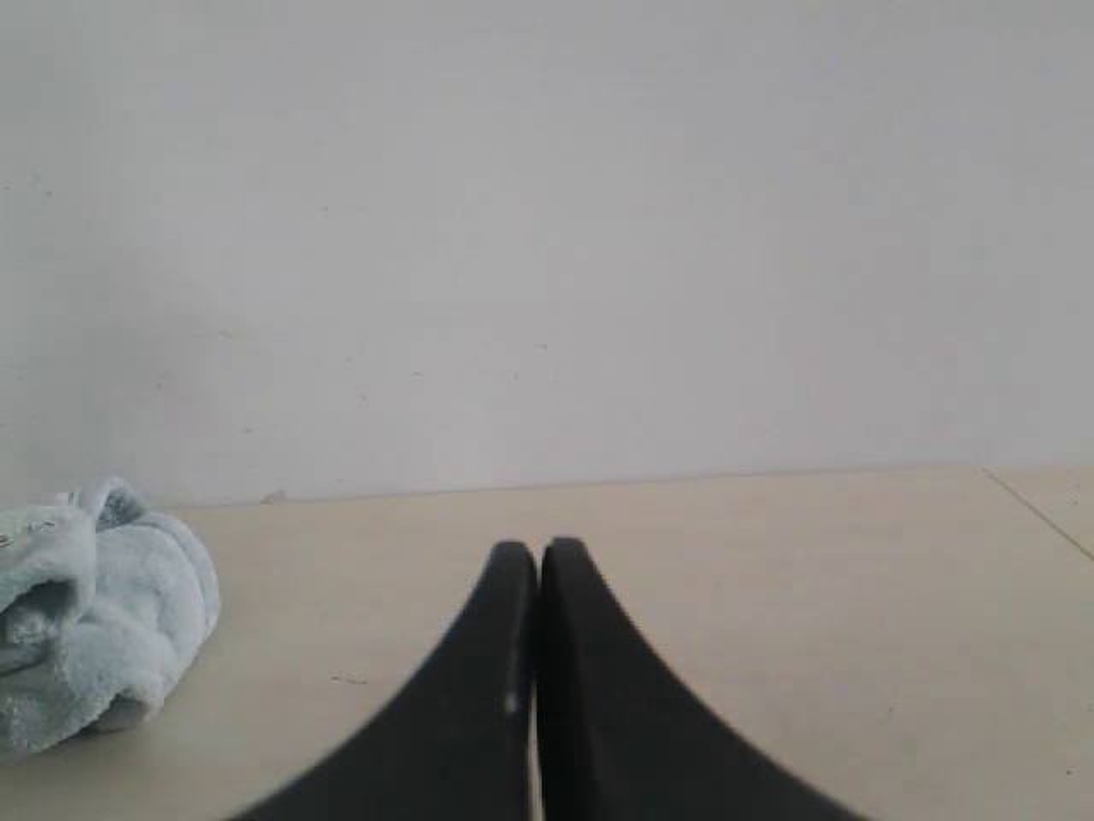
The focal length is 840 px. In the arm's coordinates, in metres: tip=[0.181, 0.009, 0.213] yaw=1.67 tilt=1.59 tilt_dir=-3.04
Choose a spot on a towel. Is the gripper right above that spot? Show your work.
Towel: pixel (93, 599)
Spot straight below the gripper: below the image
Error right in the image ≈ -0.236 m
Error up in the image ≈ 0.264 m
Image right, in the arm's axes = (cos(yaw), sin(yaw)) = (cos(1.67), sin(1.67)) = (-0.099, 0.995)
Image up, in the arm's axes = (-sin(yaw), cos(yaw)) = (-0.995, -0.099)
Move = error right × image right + error up × image up = -0.236 × (-0.099, 0.995) + 0.264 × (-0.995, -0.099) = (-0.239, -0.261) m
Target = tip + move = (0.181, 0.009) + (-0.239, -0.261) = (-0.058, -0.252) m
Length of the move = √((-0.239)² + (-0.261)²) = 0.354 m
Lined up (within 0.02 m)? 0.354 ≥ 0.02, so no
